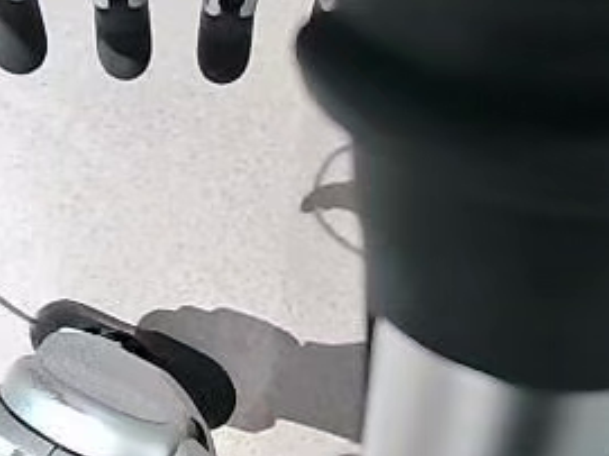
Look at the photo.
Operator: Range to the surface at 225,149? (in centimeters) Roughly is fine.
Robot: Looks like 66 cm.
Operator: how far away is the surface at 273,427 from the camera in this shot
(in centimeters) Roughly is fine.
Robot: The surface at 273,427 sits about 66 cm away.
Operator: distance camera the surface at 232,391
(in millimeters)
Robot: About 644 mm from the camera.
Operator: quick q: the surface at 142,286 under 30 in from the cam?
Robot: Yep.
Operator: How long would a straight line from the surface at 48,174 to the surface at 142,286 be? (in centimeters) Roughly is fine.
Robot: Just about 14 cm.
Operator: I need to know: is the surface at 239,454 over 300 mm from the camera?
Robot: Yep.
